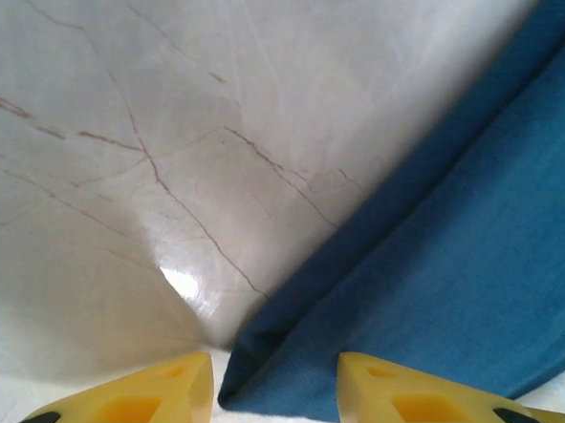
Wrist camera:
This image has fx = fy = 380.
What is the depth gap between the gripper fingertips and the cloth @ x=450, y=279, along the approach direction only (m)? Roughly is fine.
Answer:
0.02 metres
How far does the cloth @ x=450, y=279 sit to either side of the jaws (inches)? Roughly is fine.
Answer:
2 inches right
